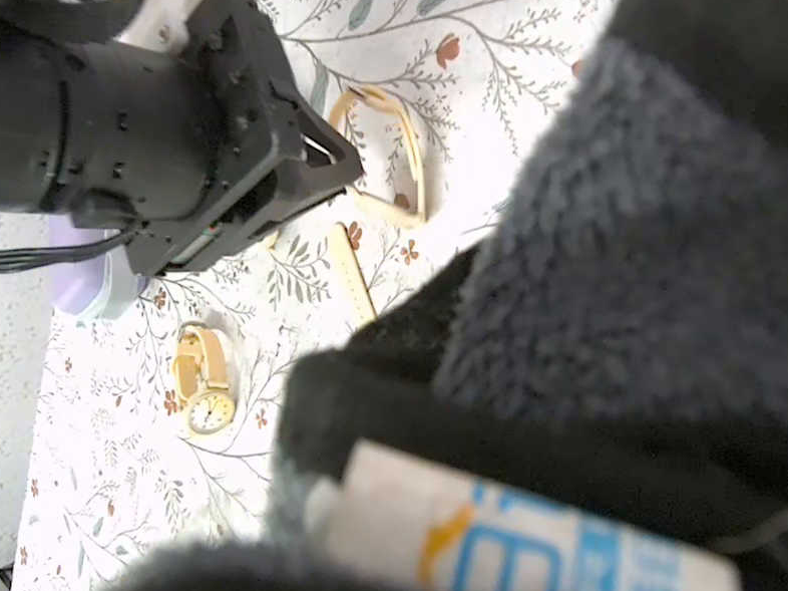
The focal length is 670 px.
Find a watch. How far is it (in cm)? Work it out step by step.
Location: (204, 386)
Edge pixels: (190, 323), (214, 433)
Size in pixels = √((214 − 190)² + (433 − 323)²) = 113 px
Real size ≈ 7.3 cm
Distance = focal length × real size ÷ size in pixels = 670 × 7.3 ÷ 113 = 43.3 cm
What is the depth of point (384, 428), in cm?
6.2
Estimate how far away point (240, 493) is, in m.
0.436
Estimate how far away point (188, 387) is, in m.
0.460
